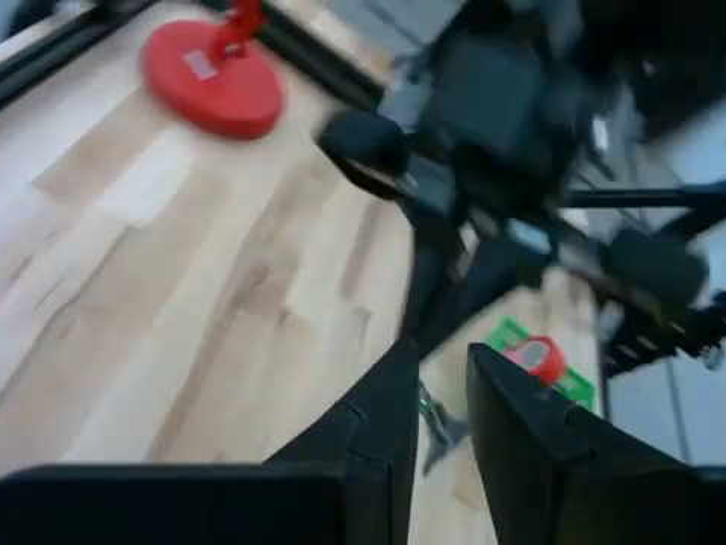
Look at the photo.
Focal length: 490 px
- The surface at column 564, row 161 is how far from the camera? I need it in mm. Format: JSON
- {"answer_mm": 193}
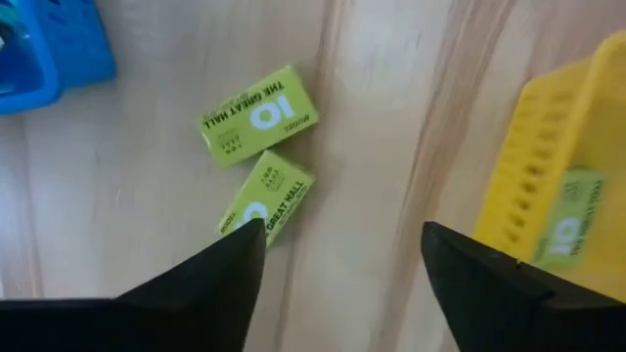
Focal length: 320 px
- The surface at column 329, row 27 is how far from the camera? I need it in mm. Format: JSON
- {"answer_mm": 184}
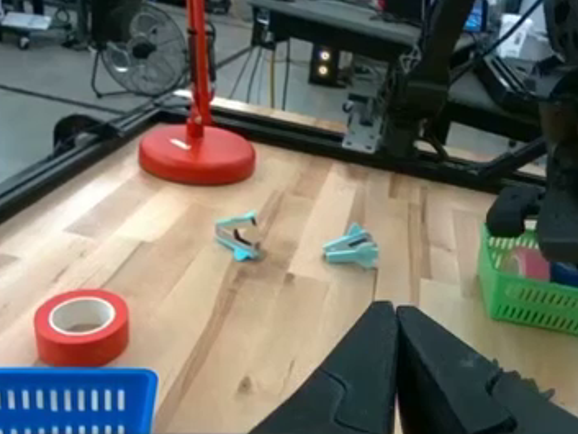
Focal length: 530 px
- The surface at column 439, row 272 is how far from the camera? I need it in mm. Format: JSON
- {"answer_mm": 576}
